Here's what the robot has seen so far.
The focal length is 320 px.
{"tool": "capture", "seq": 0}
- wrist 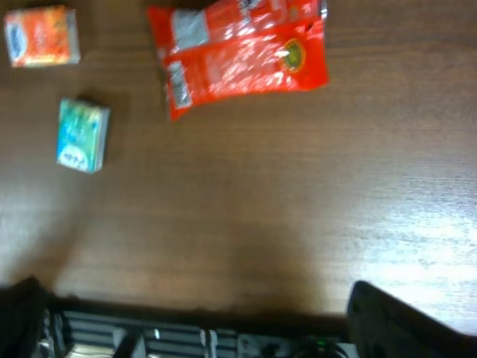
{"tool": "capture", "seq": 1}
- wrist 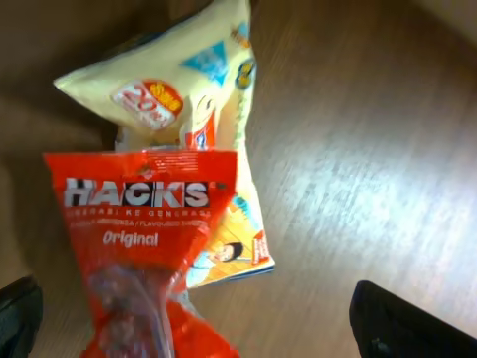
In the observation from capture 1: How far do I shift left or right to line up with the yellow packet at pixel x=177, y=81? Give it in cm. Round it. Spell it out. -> left by one centimetre
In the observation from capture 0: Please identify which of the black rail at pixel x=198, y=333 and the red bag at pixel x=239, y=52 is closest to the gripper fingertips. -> the red bag
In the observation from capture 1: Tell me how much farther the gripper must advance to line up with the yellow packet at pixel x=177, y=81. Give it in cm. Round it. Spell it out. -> twelve centimetres
